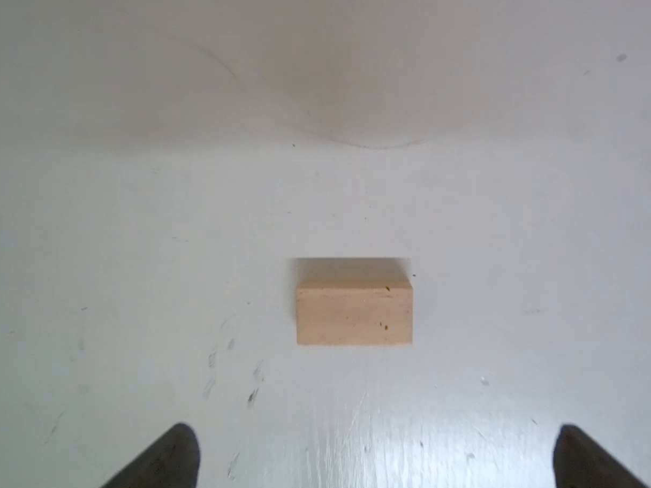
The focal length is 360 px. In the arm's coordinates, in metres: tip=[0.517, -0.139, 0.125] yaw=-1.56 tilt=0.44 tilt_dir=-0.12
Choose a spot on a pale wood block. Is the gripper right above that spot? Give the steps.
Pale wood block: at (347, 313)
Spot straight below the gripper: (365, 344)
Gap right in the image ≈ -0.010 m
Gap up in the image ≈ 0.015 m
Image right, in the arm's axes = (cos(yaw), sin(yaw)) = (cos(-1.56), sin(-1.56)) = (0.011, -1.000)
Image up, in the arm's axes = (-sin(yaw), cos(yaw)) = (1.000, 0.011)
Move = gap right × image right + gap up × image up = -0.010 × (0.011, -1.000) + 0.015 × (1.000, 0.011) = (0.015, 0.010) m
Target = tip + move = (0.517, -0.139) + (0.015, 0.010) = (0.532, -0.129) m
Distance to move = √(0.015² + 0.010²) = 0.018 m
Lined up (within 0.02 m)? 0.018 < 0.02, so yes
